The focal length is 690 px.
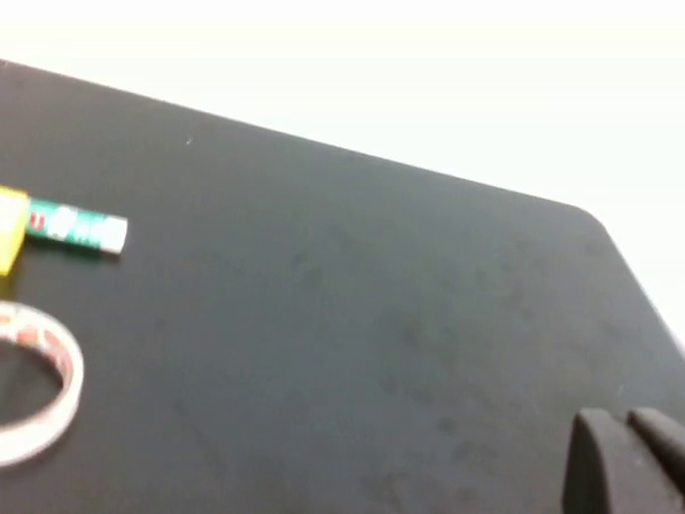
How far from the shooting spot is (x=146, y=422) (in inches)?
15.47

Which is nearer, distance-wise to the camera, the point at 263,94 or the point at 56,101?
the point at 56,101

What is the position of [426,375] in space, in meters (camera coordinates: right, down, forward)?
(0.061, 0.086, 0.500)

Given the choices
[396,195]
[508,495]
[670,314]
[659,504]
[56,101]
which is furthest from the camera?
[670,314]

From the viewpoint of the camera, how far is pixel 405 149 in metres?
0.747

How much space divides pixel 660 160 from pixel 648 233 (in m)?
0.106

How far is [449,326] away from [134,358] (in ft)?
0.819

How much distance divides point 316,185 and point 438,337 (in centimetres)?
19.4

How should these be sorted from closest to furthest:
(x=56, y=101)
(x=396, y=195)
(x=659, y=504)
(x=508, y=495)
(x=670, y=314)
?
(x=659, y=504)
(x=508, y=495)
(x=56, y=101)
(x=396, y=195)
(x=670, y=314)

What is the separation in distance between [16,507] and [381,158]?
1.604 feet

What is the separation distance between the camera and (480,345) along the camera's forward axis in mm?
549

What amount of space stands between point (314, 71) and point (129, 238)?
276mm

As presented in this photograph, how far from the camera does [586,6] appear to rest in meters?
0.671

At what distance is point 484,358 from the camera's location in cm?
53.9

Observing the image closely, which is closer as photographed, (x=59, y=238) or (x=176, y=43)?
(x=59, y=238)

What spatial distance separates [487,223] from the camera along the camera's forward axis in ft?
2.304

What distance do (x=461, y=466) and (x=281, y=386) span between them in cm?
12.7

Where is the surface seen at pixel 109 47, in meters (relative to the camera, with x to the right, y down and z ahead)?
(-0.214, -0.193, 0.645)

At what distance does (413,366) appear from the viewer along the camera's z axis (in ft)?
1.651

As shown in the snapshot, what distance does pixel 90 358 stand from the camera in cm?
41.2

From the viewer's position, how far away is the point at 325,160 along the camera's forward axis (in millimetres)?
681

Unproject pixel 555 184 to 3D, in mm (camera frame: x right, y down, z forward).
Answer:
(243, -83, 797)
